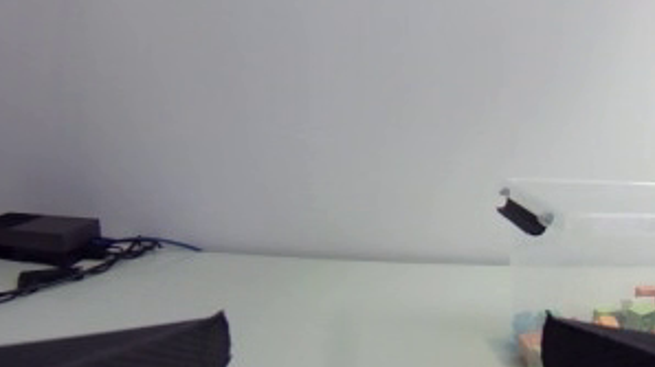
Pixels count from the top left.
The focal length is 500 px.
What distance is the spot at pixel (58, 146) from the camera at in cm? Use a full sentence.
The picture puts the spot at pixel (58, 146) at a depth of 86.1 cm.
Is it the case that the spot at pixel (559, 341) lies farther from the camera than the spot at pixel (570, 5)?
No.
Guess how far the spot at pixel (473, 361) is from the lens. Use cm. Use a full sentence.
The picture puts the spot at pixel (473, 361) at a depth of 46.9 cm.
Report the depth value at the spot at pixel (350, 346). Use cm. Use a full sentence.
The camera is separated from the spot at pixel (350, 346) by 50.8 cm.
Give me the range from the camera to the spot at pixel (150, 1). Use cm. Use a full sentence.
The spot at pixel (150, 1) lies at roughly 79.1 cm from the camera.
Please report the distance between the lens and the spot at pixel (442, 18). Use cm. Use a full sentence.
Seen from the camera, the spot at pixel (442, 18) lies at a depth of 73.2 cm.
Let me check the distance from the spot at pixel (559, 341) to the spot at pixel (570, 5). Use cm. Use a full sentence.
The real-world distance between the spot at pixel (559, 341) and the spot at pixel (570, 5) is approximately 76.7 cm.
